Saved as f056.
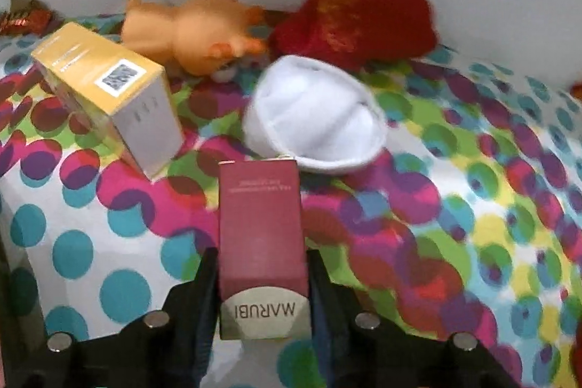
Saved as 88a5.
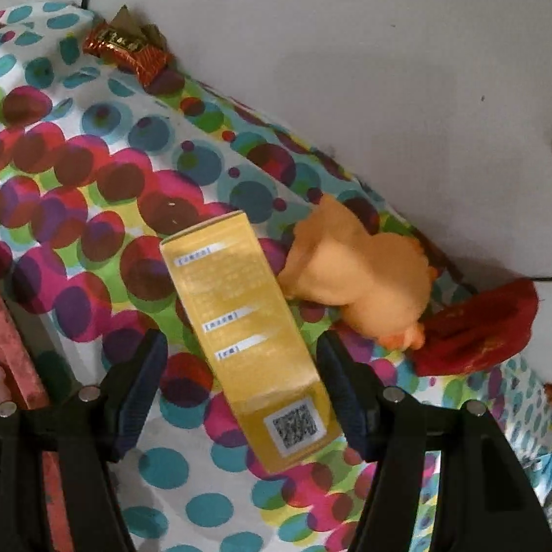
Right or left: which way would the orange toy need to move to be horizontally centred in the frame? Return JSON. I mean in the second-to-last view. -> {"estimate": "right"}
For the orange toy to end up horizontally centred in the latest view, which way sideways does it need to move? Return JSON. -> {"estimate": "left"}
